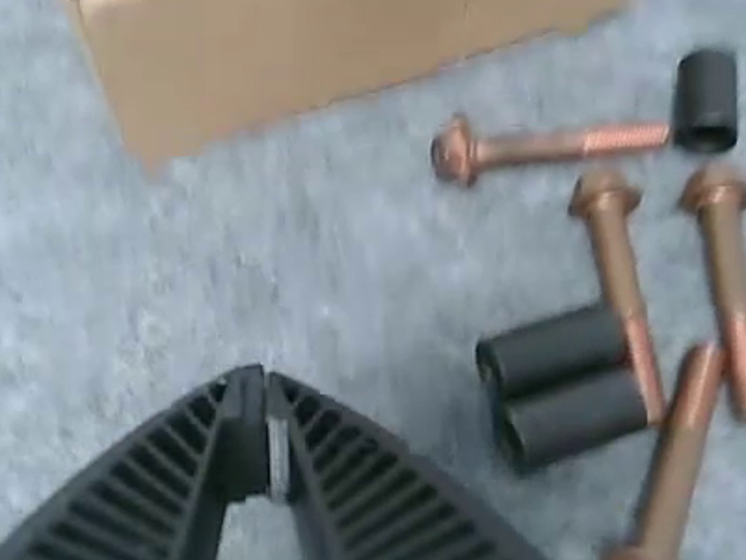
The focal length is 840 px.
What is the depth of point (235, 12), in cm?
23.5
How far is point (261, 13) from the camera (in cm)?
23.9
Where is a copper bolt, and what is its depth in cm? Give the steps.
Pixel: (719, 194)
Opposite edges: (716, 164), (734, 407)
Apparent size = √((734 − 716)² + (407 − 164)²) = 244 px
Real size ≈ 7.1 cm
Depth = focal length × real size ÷ apparent size = 840 × 7.1 ÷ 244 = 24.4 cm
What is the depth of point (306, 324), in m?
0.238
